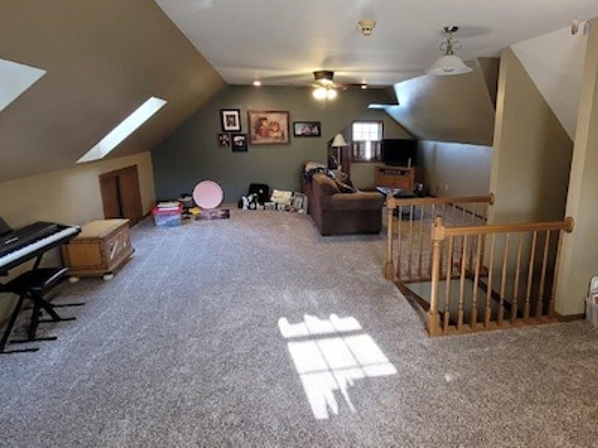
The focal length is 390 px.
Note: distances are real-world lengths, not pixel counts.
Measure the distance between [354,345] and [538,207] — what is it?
2.49 m

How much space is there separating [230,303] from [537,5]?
3.06 m

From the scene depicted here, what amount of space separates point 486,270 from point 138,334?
3.25 metres

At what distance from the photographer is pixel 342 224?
17.3 feet

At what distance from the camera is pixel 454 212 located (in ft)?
21.0

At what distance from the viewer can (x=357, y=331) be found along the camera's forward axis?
2781 mm

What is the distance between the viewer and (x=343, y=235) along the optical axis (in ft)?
17.3

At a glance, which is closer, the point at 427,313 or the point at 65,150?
the point at 427,313

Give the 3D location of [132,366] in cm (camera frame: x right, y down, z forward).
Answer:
(-99, 87, 258)

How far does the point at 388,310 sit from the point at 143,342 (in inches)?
70.2

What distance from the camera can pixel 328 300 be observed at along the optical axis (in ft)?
10.9

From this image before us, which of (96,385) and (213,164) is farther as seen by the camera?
(213,164)

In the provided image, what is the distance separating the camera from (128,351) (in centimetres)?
275

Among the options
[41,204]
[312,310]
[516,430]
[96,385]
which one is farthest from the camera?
[41,204]

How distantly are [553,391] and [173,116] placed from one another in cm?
564

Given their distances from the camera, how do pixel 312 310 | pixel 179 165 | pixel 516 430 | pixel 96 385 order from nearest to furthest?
1. pixel 516 430
2. pixel 96 385
3. pixel 312 310
4. pixel 179 165

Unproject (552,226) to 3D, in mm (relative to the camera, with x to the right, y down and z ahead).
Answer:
(1876, 22, 2656)

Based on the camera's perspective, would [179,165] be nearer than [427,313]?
No

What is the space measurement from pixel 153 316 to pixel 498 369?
252cm

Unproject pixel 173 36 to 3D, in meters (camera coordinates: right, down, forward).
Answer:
(-0.94, -1.44, 3.18)

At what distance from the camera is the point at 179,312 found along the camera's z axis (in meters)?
3.27

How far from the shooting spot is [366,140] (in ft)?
28.7

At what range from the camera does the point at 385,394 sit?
6.88 ft
